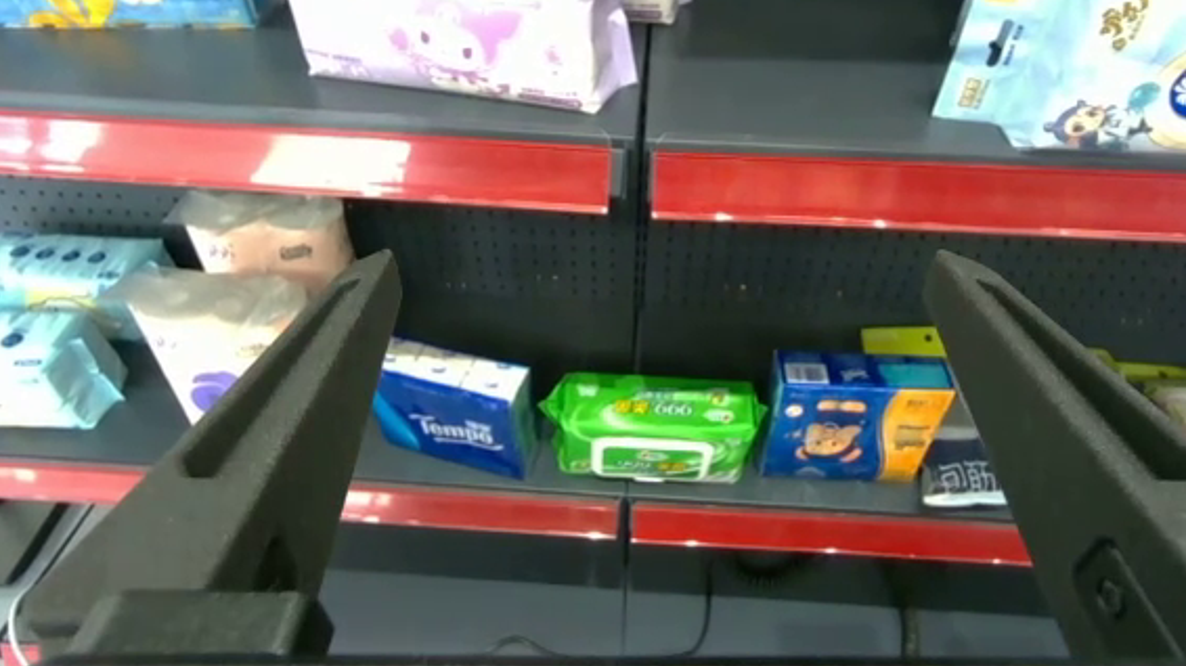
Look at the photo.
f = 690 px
### Sweeping the small blue tissue pack located at x=36, y=367 farther from the green wipes pack located at x=650, y=428: fingers go on which side of the small blue tissue pack located at x=36, y=367, left or right, in the camera view?
right

### After swapping the small blue tissue pack located at x=36, y=367 with the green wipes pack located at x=650, y=428, is the green wipes pack located at x=650, y=428 on the left or right side of the small blue tissue pack located at x=36, y=367, as seen by the camera?
left

